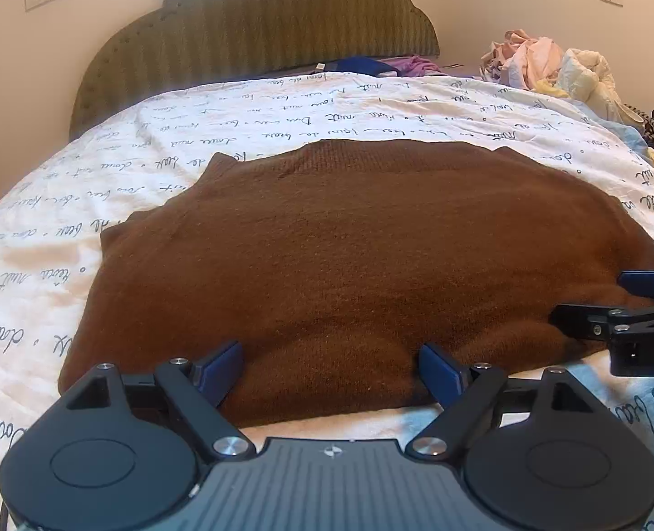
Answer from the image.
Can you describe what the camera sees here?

A brown piece of fabric, which looks like a knitted garment, lies on a bed covered with a white sheet printed with handwriting-style words. A headboard with a curved top stands behind it, and some crumpled fabrics sit at the far side of the bed. Dark gripper parts with blue tips reach in from the bottom and right edges.

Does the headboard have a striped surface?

Yes, it has vertical stripes.

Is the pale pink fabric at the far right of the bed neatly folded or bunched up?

It is bunched up in a loose pile.

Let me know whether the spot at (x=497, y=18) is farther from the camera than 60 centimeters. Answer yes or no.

Yes.

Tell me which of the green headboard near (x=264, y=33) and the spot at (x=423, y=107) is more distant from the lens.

The green headboard near (x=264, y=33).

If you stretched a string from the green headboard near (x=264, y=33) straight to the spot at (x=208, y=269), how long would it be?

About 127.7 centimeters.

